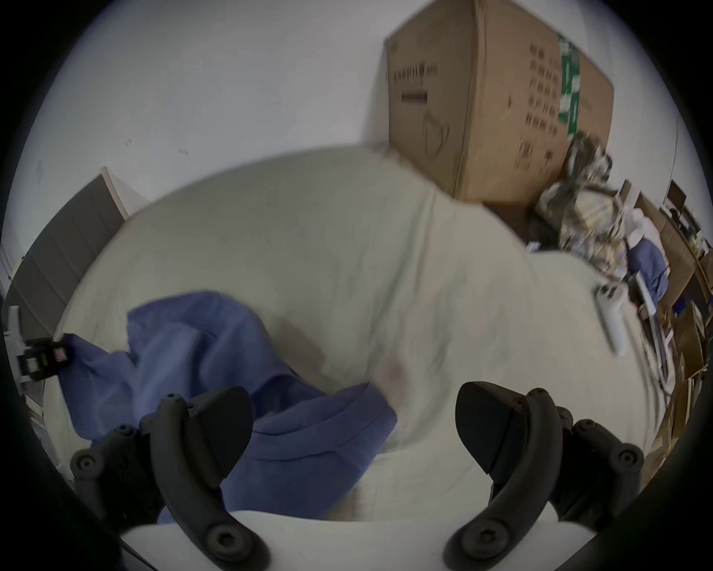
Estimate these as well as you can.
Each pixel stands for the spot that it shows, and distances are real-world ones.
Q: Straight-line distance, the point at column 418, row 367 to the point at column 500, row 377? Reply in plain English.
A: Straight line: 8.3 centimetres.
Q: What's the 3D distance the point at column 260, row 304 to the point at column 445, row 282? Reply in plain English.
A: It comes to 21.8 centimetres.
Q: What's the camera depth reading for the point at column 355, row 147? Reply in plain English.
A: Close to 72.3 centimetres.
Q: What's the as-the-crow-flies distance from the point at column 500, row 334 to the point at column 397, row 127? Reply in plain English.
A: Straight line: 75.8 centimetres.
